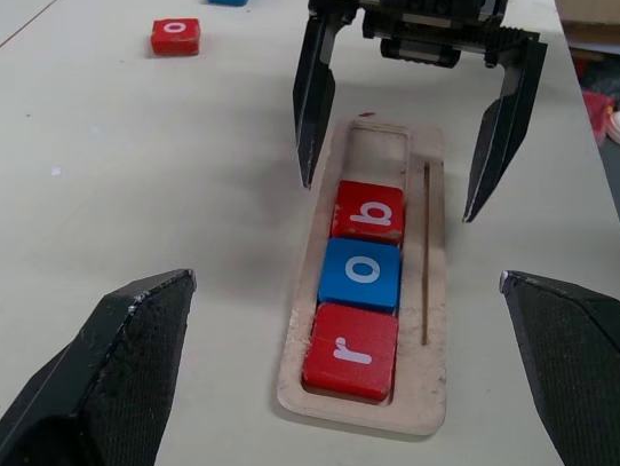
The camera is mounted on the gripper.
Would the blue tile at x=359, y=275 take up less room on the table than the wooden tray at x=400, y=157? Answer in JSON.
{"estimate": "yes"}
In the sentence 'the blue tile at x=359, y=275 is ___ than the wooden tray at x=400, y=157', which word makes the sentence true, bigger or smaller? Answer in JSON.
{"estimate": "smaller"}
